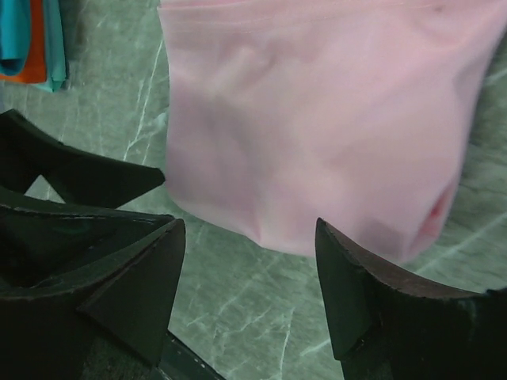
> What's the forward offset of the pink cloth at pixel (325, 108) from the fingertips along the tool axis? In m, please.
0.092 meters
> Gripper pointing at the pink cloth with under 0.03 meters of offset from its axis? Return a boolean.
false
